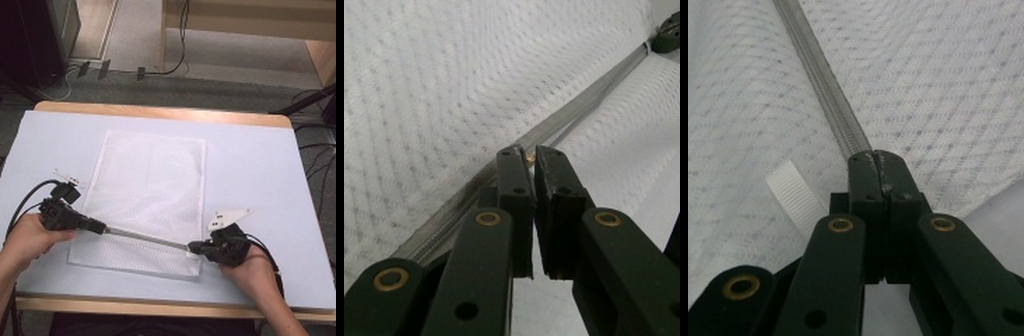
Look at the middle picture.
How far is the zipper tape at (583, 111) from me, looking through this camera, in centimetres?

18.4 centimetres

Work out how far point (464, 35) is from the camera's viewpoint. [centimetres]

14.1 centimetres

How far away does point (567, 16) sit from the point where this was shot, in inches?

7.5 inches

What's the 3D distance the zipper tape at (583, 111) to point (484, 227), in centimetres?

13.4 centimetres

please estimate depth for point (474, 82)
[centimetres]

14.4 centimetres

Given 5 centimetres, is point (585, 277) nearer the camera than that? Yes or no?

no

